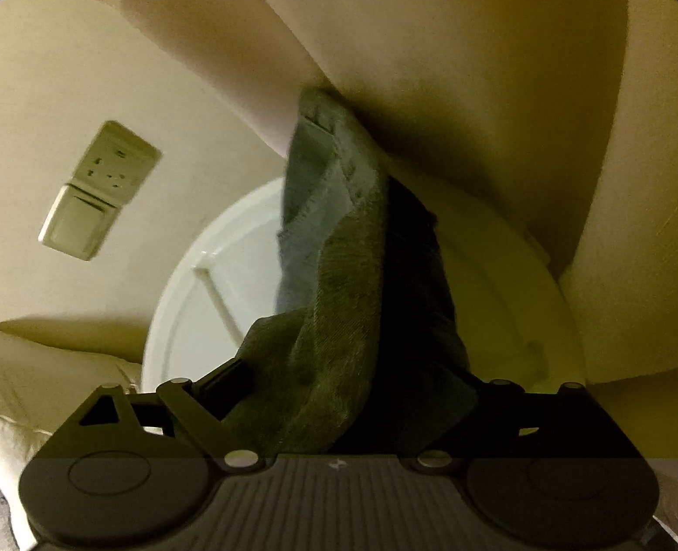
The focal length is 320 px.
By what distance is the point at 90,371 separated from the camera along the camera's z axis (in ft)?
1.275

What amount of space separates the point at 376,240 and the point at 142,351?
539 millimetres

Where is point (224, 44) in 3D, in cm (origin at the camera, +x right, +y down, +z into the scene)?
(-7.9, -16.2, 17.5)

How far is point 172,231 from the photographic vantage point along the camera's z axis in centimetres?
42.1

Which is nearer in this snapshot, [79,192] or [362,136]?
[362,136]

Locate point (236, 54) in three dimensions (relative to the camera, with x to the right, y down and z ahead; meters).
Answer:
(-0.073, -0.159, 0.187)

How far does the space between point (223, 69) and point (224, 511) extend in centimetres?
26.2

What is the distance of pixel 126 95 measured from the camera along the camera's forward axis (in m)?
0.268

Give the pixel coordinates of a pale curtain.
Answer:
(472, 103)

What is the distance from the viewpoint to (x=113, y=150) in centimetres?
29.5

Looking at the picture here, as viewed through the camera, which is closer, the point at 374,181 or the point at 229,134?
the point at 374,181

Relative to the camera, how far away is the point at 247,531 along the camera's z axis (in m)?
0.037

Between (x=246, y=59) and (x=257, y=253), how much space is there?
210 millimetres

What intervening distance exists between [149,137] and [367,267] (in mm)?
354

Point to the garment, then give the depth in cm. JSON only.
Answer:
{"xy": [332, 274], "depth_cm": 12.0}

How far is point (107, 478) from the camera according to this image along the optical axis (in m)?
0.040

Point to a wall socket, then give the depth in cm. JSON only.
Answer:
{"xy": [100, 190], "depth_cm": 31.1}

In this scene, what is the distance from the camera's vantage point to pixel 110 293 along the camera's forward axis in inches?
15.64

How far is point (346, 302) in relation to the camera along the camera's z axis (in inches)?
4.53

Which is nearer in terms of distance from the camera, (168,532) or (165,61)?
(168,532)
